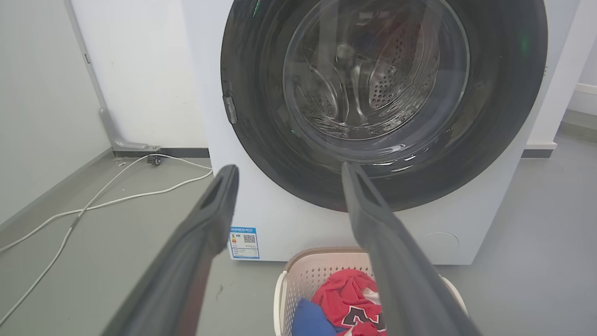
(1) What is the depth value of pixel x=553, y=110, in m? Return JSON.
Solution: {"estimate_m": 1.011}
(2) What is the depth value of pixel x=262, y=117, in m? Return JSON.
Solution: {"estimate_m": 0.447}
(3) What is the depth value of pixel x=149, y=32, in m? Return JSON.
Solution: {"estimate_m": 0.940}
